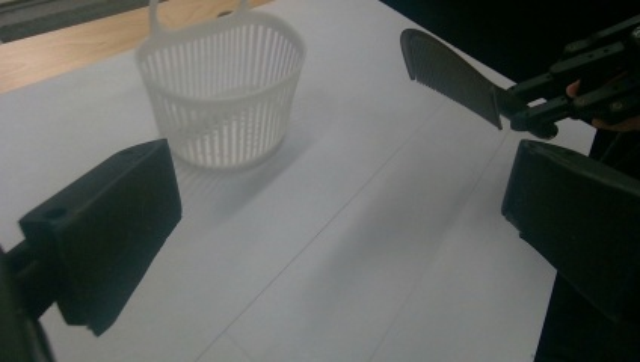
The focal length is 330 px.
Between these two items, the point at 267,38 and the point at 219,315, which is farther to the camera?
the point at 267,38

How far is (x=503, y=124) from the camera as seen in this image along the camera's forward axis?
18.04 inches

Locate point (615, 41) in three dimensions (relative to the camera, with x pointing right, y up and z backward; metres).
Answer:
(0.239, 0.113, -0.264)

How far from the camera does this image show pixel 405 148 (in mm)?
380

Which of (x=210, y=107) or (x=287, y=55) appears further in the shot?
(x=287, y=55)

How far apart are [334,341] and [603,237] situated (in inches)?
8.38

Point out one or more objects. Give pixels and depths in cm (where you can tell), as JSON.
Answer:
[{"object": "basket", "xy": [224, 91]}, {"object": "comb", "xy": [453, 74], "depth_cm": 22.9}]

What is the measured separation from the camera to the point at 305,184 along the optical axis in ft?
1.043

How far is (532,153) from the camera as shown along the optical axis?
0.257ft

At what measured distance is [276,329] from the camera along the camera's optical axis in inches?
9.35

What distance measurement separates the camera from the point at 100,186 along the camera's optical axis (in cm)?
6.3

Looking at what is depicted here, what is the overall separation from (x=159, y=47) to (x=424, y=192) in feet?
0.920

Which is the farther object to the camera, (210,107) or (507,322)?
(507,322)

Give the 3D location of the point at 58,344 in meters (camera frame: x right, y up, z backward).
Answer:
(-0.163, -0.102, -0.203)

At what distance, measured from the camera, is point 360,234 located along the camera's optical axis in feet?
0.983

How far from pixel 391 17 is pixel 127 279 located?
0.601 m

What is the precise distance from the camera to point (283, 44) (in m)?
0.312

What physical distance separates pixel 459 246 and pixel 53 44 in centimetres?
50.0
